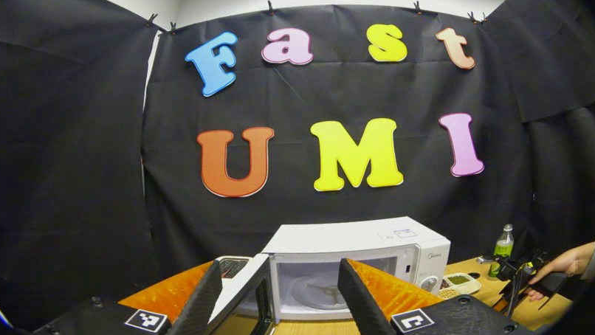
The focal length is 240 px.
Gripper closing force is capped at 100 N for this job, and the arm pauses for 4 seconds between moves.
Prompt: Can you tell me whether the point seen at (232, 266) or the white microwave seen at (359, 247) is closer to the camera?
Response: white microwave

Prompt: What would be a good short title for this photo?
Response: Gripper Facing an Open Microwave

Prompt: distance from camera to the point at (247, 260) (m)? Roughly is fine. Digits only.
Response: 0.58

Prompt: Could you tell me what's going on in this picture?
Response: A gripper faces an open white microwave on a table, with colourful letters on a black curtain behind it and someone's hand reaching in from the right.

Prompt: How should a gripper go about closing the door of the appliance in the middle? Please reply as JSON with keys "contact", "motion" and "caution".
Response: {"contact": "the free edge of the open door, away from the hinge", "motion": "swing it gently along its arc until it shuts", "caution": "keep fingers and cables out of the gap and don't push hard enough to slide the appliance"}

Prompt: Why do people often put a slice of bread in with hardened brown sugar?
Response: The sugar takes up moisture from the bread and becomes soft again.

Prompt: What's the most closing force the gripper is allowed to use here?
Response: The gripper's closing force is capped at 100 N.

